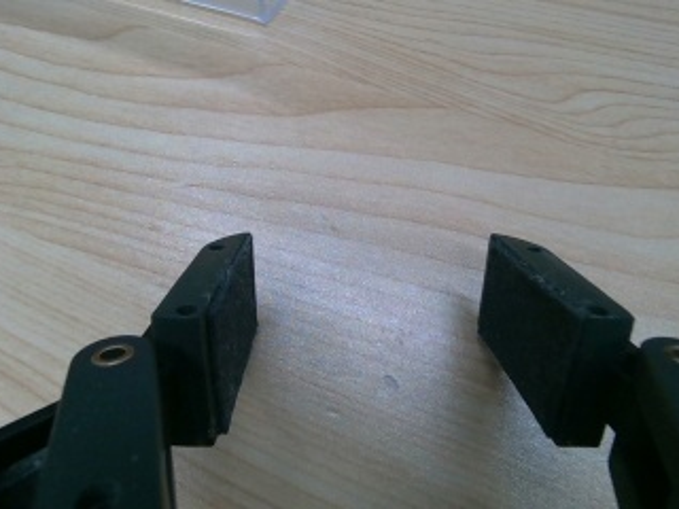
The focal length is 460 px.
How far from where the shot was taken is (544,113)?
147 mm

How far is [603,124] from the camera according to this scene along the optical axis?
5.71 inches

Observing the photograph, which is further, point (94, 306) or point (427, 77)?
point (427, 77)

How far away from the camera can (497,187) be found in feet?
0.435

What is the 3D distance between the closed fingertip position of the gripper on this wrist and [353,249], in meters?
0.013

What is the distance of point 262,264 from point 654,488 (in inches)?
3.54

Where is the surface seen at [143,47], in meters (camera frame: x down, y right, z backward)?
(-0.072, -0.068, -0.159)

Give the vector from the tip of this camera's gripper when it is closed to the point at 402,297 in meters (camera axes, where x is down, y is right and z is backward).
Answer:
(0.004, 0.009, -0.003)

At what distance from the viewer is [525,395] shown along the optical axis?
8.1cm

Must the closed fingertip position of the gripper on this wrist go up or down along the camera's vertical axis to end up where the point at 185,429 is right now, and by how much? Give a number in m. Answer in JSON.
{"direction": "down", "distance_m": 0.021}

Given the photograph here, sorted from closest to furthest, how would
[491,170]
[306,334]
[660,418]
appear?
[660,418], [306,334], [491,170]

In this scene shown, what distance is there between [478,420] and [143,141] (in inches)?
4.77

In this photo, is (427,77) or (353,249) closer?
(353,249)

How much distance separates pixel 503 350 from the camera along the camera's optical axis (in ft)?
0.299

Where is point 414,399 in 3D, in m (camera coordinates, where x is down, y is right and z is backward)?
(0.033, 0.017, -0.104)

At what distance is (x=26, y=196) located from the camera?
0.424ft

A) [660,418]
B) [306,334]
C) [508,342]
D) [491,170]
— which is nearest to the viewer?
[660,418]

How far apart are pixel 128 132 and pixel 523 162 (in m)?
0.120

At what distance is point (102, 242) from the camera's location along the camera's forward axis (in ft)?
0.402

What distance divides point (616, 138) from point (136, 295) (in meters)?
0.146

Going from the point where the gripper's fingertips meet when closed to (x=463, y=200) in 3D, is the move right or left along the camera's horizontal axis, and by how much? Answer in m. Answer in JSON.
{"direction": "right", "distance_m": 0.028}

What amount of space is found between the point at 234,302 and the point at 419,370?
49mm

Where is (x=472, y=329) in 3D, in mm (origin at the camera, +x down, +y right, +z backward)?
(18, 32, -112)

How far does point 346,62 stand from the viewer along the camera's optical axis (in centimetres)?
15.6

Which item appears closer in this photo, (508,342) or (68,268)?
(508,342)

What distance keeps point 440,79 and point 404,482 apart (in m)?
0.121

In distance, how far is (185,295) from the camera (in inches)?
2.82
